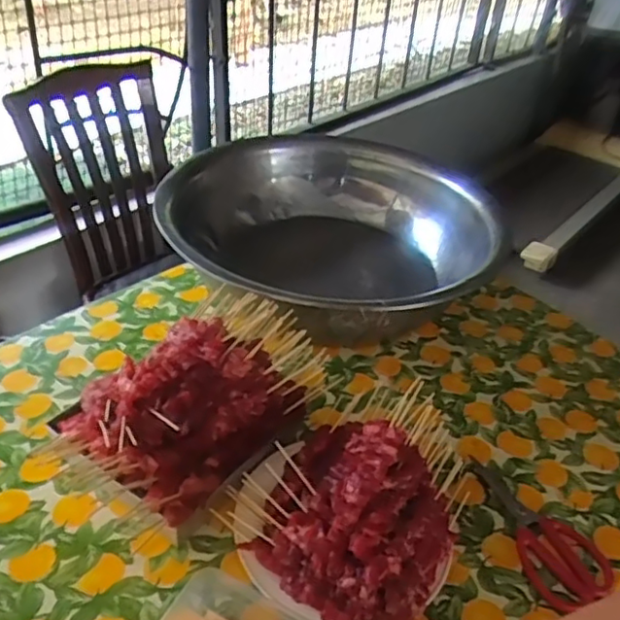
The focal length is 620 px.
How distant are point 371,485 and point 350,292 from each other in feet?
1.97

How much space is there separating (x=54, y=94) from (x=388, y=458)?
1175mm

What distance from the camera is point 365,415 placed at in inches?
34.80

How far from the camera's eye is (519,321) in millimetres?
1144

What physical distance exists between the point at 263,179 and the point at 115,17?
0.66 meters

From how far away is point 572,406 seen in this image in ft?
3.20

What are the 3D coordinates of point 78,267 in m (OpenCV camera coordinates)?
(-0.588, -0.107, 1.577)

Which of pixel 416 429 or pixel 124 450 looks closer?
pixel 124 450

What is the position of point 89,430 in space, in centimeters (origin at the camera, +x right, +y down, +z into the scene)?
(-25.8, 14.2, 72.8)

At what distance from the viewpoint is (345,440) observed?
765mm

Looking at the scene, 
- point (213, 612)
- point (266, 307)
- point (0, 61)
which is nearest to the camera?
point (213, 612)

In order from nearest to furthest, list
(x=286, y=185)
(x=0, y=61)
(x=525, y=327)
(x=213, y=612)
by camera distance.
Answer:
(x=213, y=612) < (x=525, y=327) < (x=286, y=185) < (x=0, y=61)

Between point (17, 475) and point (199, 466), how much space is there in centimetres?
24.2

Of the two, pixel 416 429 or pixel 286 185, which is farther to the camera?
pixel 286 185

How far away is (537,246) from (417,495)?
2.23m

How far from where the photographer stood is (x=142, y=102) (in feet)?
5.20

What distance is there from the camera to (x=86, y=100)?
57.12 inches

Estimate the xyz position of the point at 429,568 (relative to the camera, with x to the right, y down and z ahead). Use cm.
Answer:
(13.0, 28.2, 67.9)

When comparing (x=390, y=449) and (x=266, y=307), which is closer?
(x=390, y=449)

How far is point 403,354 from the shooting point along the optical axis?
1.03 m

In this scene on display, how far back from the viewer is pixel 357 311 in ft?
2.83

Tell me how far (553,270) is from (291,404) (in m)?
2.23

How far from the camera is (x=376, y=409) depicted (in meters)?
0.90
